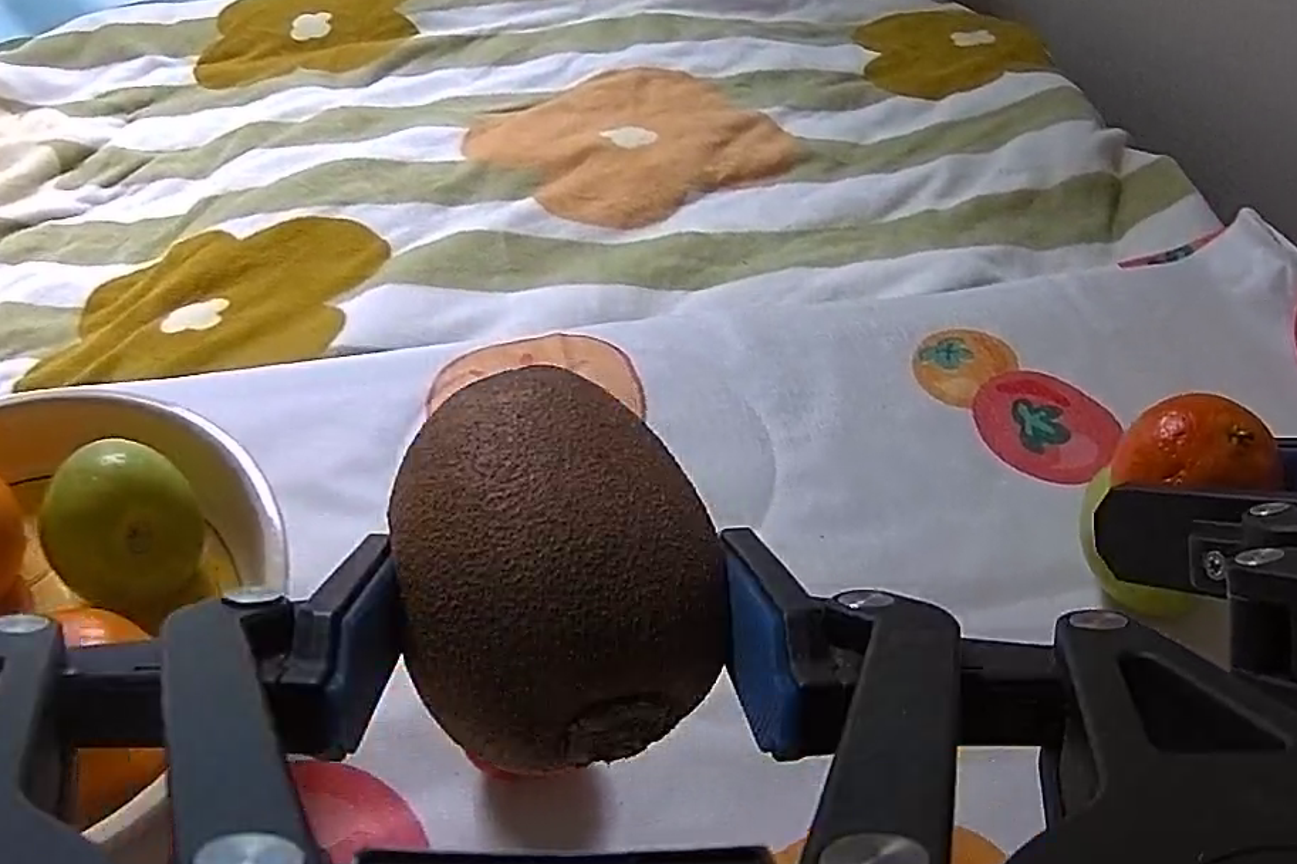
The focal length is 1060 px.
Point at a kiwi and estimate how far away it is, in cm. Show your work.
Position in the image: (556, 571)
Opposite edges: (398, 575), (715, 531)
Size in pixels = √((715 − 398)² + (575 − 531)²) = 320 px
Physical size ≈ 4.2 cm
Depth = focal length × physical size / size in pixels = 1060 × 4.2 / 320 = 13.9 cm
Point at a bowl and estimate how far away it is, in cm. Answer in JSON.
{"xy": [240, 468], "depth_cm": 32.5}
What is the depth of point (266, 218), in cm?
85.8
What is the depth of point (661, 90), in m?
1.013
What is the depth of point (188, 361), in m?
0.712
